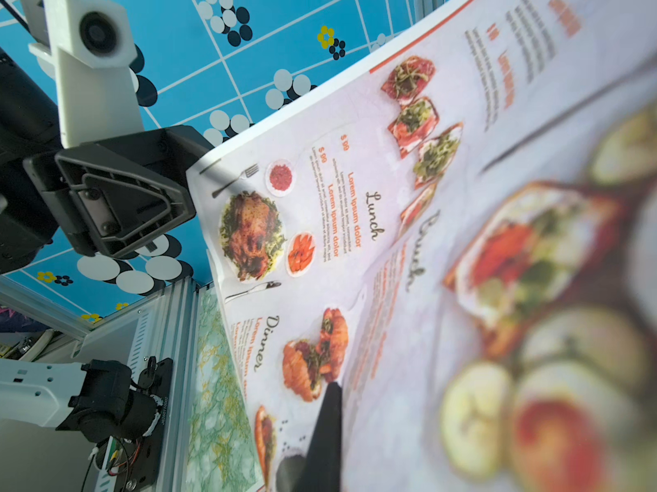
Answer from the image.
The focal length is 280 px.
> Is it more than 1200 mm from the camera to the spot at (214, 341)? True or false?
false
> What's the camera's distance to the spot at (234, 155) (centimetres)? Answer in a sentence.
The spot at (234, 155) has a depth from the camera of 17.4 cm.
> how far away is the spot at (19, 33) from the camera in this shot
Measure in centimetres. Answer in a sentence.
The distance from the camera to the spot at (19, 33) is 39.0 cm.
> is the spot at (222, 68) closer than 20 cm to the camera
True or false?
false
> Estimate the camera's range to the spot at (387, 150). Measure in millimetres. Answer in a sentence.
From the lens, the spot at (387, 150) is about 144 mm away.
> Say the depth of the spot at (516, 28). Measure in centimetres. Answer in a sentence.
The range from the camera to the spot at (516, 28) is 10.3 cm.
